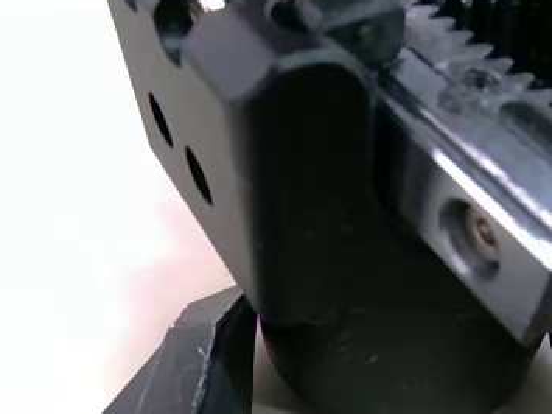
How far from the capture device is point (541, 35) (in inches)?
2.54

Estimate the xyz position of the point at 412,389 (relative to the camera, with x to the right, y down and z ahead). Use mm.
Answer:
(18, 24, 78)

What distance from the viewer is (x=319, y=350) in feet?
0.258

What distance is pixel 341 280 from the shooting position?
63mm

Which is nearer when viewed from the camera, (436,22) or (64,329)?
(436,22)

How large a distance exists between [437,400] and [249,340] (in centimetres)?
2.7

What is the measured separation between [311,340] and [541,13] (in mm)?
47

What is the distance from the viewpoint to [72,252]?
4.67 inches

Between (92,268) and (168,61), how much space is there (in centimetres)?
6.2

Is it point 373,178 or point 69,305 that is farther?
point 69,305

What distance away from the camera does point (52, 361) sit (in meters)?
0.103

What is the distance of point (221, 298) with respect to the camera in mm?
83

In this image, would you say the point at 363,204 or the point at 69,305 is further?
the point at 69,305

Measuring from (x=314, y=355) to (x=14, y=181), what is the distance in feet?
0.274

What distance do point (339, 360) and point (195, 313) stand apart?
19 millimetres

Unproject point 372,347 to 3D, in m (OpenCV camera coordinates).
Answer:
(0.012, 0.018, 0.076)

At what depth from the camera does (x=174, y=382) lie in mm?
68

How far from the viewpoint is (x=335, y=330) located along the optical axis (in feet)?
0.246

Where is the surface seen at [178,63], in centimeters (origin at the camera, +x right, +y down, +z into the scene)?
(-0.9, -1.4, 6.3)

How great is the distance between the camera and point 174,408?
64 millimetres
